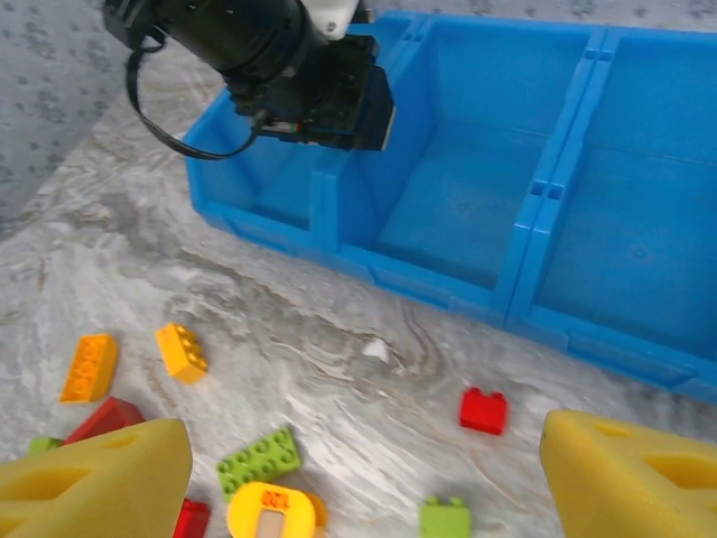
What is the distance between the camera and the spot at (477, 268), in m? Close to 0.369 meters.
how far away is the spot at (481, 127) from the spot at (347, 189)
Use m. Close to 0.195 meters.
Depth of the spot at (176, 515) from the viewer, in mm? Looks like 89 millimeters.
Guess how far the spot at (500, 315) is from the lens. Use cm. The camera is 29.4 centimeters from the spot at (500, 315).
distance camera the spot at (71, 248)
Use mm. Approximately 514 millimeters.
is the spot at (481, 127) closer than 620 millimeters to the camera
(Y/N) Y.
